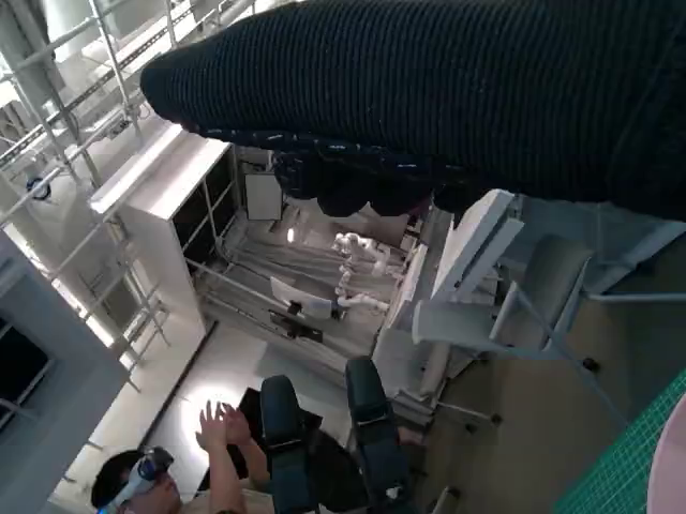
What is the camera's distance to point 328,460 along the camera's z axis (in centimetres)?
267.6

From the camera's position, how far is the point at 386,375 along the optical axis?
10.271 ft

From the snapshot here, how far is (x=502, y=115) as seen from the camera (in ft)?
0.376

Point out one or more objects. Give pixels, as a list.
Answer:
- glove (450, 97)

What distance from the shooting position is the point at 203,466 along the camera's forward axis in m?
4.001

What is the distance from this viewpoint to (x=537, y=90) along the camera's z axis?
0.360 ft

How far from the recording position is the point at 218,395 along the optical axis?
4.380m

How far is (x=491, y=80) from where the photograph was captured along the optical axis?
0.370 ft
